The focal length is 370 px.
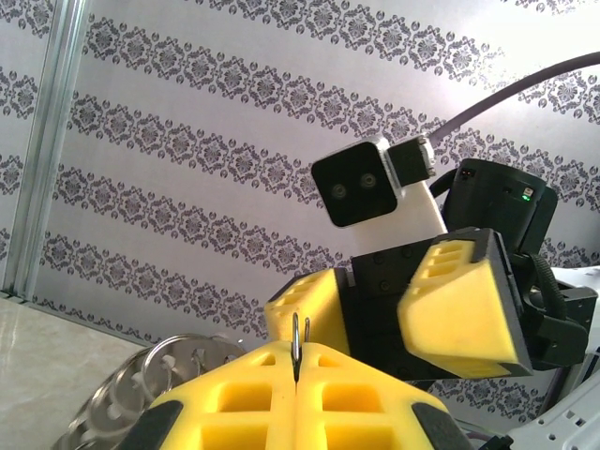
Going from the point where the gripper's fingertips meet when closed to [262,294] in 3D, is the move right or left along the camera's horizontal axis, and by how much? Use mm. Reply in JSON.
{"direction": "left", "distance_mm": 57}

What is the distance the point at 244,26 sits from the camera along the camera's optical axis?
61.8cm

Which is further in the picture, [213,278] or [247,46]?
[213,278]

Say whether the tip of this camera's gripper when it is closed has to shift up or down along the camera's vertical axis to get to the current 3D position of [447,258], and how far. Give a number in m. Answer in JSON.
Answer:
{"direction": "up", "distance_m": 0.022}

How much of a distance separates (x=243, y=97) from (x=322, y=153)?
16.6 cm

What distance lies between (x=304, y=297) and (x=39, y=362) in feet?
1.69

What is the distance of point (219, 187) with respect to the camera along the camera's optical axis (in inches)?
25.96

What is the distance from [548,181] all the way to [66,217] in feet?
2.85

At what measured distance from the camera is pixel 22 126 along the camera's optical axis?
620mm

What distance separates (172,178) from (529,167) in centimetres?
62.0

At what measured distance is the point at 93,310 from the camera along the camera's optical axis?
71.3 cm

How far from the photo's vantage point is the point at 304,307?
6.27 inches

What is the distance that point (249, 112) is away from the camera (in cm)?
63.7

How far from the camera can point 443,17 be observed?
593 mm

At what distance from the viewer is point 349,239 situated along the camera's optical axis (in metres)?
0.66

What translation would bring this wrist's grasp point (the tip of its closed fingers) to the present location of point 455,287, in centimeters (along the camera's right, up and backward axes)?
(5.1, 1.5, -2.4)

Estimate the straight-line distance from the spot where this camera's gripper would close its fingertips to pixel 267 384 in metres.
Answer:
0.02

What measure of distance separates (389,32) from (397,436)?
0.67 meters

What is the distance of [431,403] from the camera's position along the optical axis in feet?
0.21

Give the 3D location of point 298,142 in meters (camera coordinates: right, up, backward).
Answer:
(0.008, 0.149, -0.638)

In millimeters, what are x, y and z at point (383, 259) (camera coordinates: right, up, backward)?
(49, -17, -199)

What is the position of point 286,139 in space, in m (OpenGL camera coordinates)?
(-0.013, 0.154, -0.639)

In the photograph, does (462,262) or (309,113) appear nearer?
(462,262)

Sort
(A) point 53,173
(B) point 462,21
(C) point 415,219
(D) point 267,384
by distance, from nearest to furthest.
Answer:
(D) point 267,384 < (C) point 415,219 < (B) point 462,21 < (A) point 53,173

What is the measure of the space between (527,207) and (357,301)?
13.2cm

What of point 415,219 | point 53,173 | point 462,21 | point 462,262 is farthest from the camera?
point 53,173

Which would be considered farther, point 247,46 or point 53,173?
point 53,173
